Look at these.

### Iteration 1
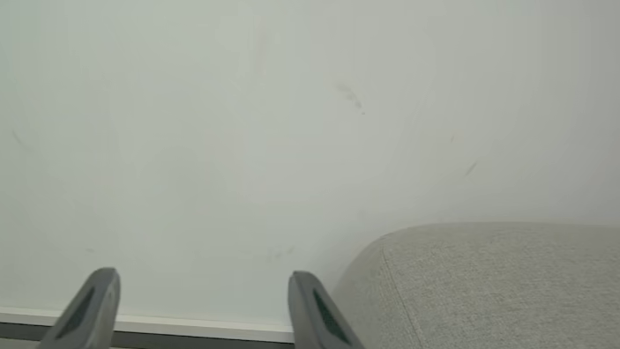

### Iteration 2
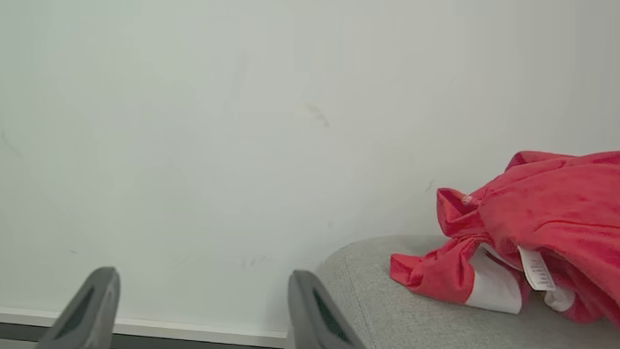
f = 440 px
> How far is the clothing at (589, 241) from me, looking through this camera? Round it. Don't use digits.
thirty centimetres
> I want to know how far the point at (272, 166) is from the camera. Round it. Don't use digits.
sixty centimetres
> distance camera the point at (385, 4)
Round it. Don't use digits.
fifty-six centimetres
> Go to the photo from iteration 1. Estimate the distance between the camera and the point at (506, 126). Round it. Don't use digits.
fifty-eight centimetres
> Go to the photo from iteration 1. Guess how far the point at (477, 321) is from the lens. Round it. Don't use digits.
thirty-two centimetres
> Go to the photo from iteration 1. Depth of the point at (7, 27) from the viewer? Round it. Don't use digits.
forty-eight centimetres
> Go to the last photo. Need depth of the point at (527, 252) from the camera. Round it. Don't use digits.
thirty-two centimetres
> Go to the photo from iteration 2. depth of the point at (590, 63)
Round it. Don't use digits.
sixty-one centimetres
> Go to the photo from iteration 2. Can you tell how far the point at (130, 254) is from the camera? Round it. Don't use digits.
sixty-two centimetres
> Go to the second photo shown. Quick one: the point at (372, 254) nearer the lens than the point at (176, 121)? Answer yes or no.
yes
